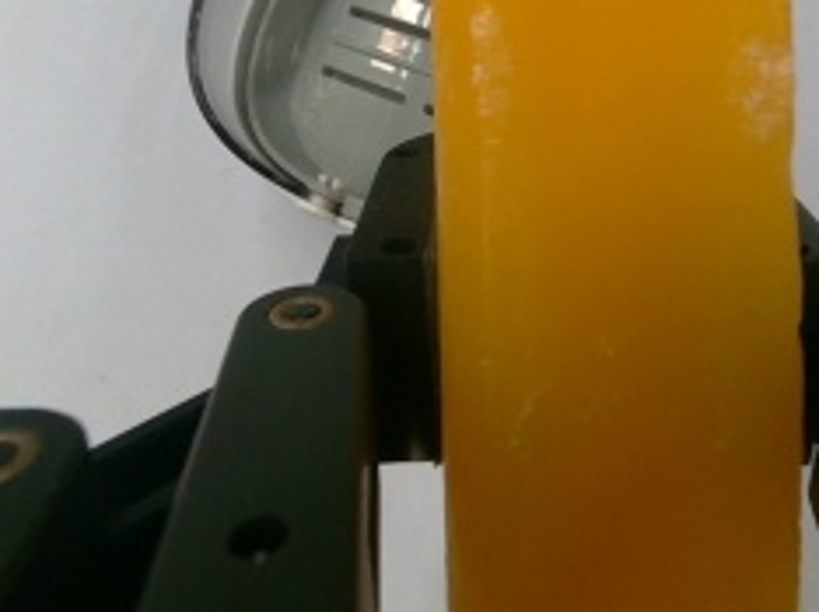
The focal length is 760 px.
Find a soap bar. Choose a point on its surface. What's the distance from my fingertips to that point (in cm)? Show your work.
Where the fingertips would meet: at (548, 184), depth ≈ 10.8 cm
Soap bar: at (621, 295), depth ≈ 7.3 cm
Ahead = object depth - fingertip depth = 7.3 - 10.8 = -3.5 cm
Right of the fingertips ≈ 0.5 cm
Down from the fingertips ≈ 1.2 cm
Total distance = √(ahead² + right² + down²) = √((-3.5)² + 0.5² + 1.2²) = 3.7 cm
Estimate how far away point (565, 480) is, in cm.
7.3
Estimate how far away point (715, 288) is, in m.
0.073
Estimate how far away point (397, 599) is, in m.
0.204
